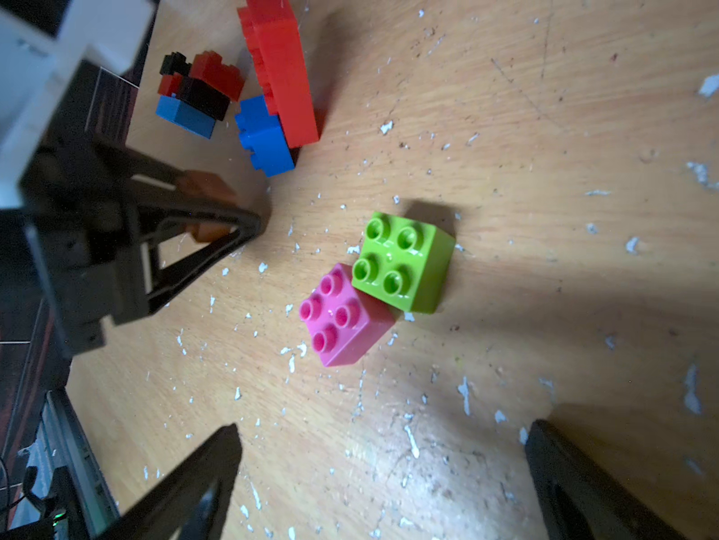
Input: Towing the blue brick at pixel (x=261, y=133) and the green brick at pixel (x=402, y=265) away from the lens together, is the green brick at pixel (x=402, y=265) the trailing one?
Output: yes
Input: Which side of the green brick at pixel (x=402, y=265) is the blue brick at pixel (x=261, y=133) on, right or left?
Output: left
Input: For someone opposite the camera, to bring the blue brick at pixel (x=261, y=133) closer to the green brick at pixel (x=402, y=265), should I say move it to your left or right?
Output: left
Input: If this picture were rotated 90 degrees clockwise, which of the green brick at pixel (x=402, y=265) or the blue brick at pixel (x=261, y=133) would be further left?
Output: the green brick
